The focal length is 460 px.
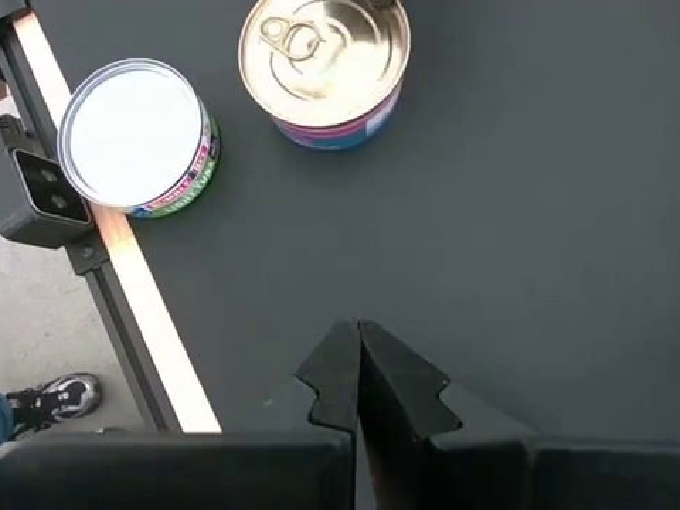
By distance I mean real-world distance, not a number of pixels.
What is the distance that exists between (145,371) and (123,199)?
0.100 m

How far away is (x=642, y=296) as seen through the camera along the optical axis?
0.237m

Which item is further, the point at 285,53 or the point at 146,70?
the point at 146,70

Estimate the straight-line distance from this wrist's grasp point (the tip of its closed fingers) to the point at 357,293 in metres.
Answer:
0.143

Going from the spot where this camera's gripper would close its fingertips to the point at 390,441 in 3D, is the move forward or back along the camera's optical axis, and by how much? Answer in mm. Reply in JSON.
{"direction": "back", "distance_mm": 36}

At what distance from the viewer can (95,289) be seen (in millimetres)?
271

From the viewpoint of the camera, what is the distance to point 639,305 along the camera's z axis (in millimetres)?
236

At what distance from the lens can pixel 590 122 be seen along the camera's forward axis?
25.1 centimetres

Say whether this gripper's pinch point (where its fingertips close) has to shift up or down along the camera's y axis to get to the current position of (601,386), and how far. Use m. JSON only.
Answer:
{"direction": "down", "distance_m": 0.046}

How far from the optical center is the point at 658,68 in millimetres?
251

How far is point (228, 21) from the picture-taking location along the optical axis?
0.933 feet

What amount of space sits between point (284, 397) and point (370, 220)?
0.197m

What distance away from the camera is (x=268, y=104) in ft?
0.730

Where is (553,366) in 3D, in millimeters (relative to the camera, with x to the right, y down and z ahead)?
(107, 56, 237)

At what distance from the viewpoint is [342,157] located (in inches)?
10.40

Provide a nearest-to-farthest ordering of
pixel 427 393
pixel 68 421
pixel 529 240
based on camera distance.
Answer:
pixel 427 393, pixel 529 240, pixel 68 421

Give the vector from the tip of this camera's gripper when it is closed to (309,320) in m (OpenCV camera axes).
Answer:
(-0.022, 0.017, 0.144)

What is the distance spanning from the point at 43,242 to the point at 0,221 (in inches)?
1.02

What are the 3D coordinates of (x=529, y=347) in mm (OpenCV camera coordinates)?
(96, 47, 239)

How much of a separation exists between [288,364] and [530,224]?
15.0cm

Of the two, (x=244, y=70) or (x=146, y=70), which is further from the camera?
(x=146, y=70)

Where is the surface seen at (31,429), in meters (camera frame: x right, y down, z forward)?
(-0.710, 0.403, 1.012)

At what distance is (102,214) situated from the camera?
0.276 meters

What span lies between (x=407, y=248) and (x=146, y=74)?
17.3 centimetres

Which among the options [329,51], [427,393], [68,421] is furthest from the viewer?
[68,421]

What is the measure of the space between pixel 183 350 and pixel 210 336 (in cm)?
1.8

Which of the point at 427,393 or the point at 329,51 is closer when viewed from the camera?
the point at 427,393
